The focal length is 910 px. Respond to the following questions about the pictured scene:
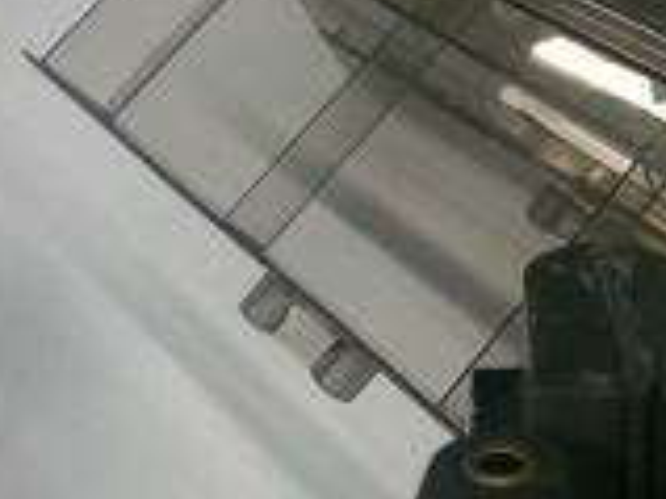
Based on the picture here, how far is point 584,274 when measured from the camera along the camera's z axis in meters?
0.10

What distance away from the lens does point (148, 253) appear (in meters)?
0.34

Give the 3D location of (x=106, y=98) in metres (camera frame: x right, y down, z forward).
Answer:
(-0.058, -0.040, 0.260)

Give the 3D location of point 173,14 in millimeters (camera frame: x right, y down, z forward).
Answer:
(-42, -64, 264)

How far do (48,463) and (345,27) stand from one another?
0.562 ft

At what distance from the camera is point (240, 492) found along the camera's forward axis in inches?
11.18

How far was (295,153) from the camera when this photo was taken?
0.718 ft

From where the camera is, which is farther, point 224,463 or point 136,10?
point 224,463

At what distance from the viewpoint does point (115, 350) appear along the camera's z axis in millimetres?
330

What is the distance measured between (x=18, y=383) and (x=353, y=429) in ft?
0.43

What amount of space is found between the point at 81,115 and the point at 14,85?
0.04 metres

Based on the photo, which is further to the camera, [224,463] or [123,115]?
[224,463]

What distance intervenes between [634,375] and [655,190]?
116 millimetres

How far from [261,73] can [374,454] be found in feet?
0.53

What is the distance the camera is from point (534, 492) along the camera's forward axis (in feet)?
0.22

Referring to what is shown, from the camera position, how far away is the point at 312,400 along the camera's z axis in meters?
0.29

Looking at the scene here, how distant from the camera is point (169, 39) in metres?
0.27

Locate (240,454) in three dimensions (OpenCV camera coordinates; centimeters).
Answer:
(-2.7, 6.3, 29.0)

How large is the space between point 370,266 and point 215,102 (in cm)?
10.4

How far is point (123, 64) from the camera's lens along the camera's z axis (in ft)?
0.85
